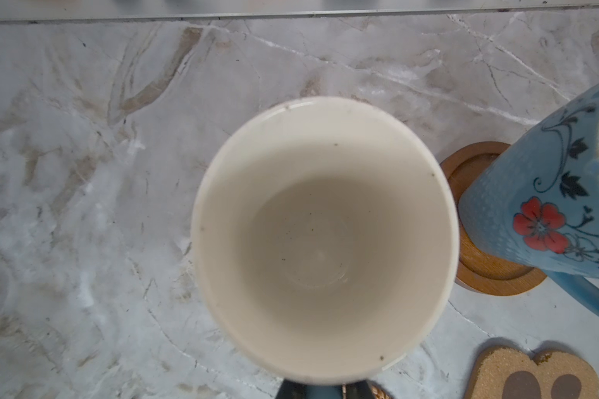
From the current fingertip position, the light blue cup is reached by moving 88 millimeters to the right, 56 millimeters up and 20 millimeters forward.
